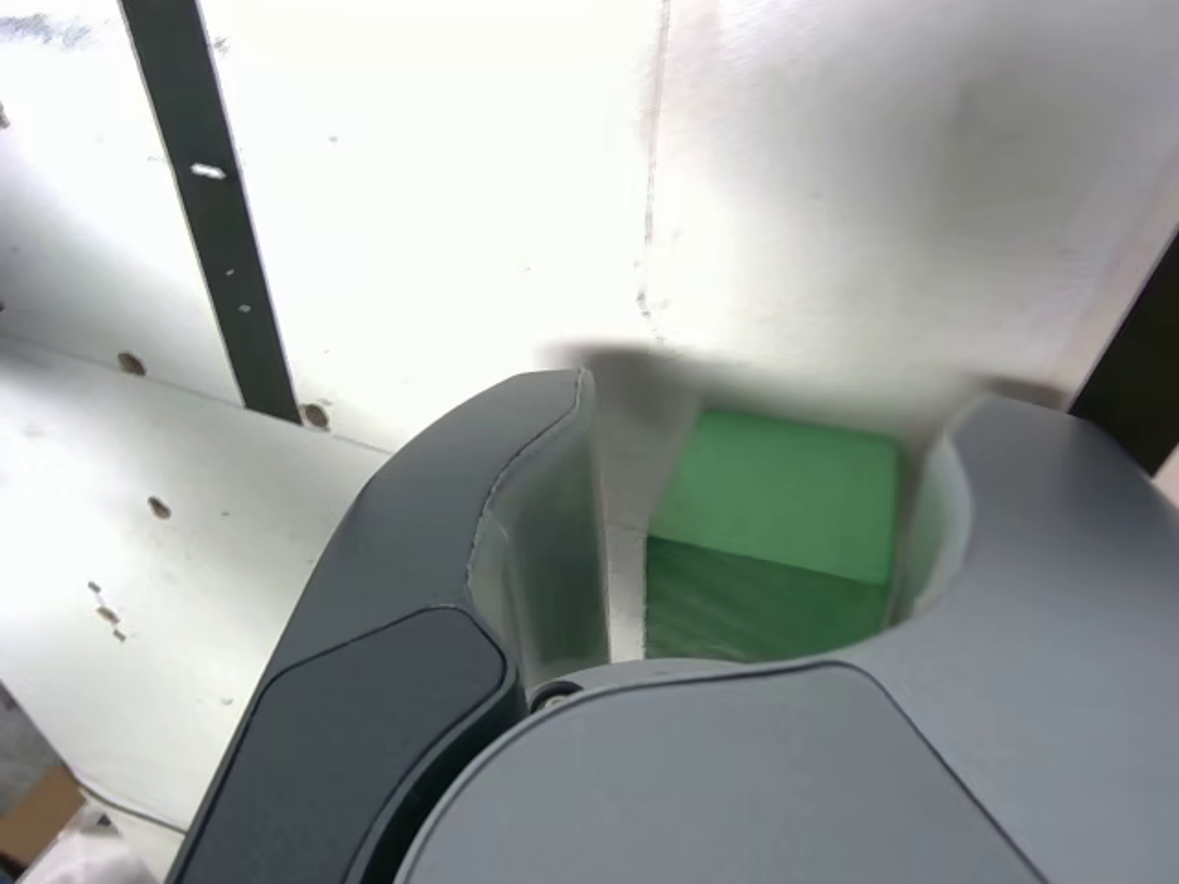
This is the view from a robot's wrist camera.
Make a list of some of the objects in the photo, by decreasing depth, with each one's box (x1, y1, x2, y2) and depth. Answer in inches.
green block: [647, 538, 888, 661]; 4.9 in
green block: [648, 413, 899, 584]; 4.9 in

